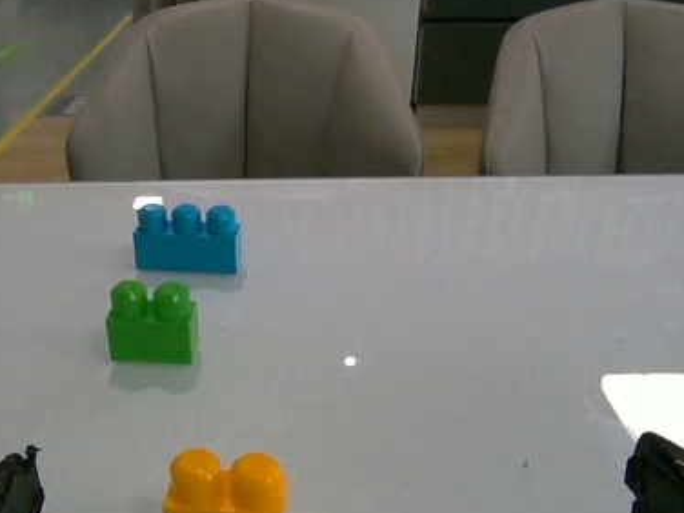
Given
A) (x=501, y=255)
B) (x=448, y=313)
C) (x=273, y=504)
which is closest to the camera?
(x=273, y=504)

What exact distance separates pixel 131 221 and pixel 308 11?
1.496ft

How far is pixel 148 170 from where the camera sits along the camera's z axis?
102.5 cm

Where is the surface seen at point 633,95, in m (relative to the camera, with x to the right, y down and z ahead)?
(0.418, -0.232, 1.121)

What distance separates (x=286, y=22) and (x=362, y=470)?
2.503 feet

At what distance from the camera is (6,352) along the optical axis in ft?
1.79

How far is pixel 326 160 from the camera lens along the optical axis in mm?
1061

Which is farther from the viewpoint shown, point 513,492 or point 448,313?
point 448,313

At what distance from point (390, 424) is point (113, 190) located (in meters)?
0.50

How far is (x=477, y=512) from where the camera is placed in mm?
434

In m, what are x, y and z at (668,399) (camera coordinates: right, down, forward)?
(0.230, 0.102, 0.543)

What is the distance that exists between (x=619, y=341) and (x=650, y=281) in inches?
4.71

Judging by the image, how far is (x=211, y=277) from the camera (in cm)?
66.5

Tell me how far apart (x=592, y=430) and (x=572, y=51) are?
731 millimetres

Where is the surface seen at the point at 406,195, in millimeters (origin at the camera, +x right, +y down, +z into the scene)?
(72, -70, 863)

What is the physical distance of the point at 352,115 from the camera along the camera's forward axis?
3.379 feet

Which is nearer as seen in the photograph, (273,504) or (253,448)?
(273,504)

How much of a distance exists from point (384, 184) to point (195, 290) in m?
0.32

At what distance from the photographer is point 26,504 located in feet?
0.29

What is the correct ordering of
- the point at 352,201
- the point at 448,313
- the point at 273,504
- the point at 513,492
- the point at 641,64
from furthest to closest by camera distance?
the point at 641,64
the point at 352,201
the point at 448,313
the point at 513,492
the point at 273,504

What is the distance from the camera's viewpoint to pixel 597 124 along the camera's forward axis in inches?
43.97

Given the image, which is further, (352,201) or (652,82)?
(652,82)

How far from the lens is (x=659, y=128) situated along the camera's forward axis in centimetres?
113.2
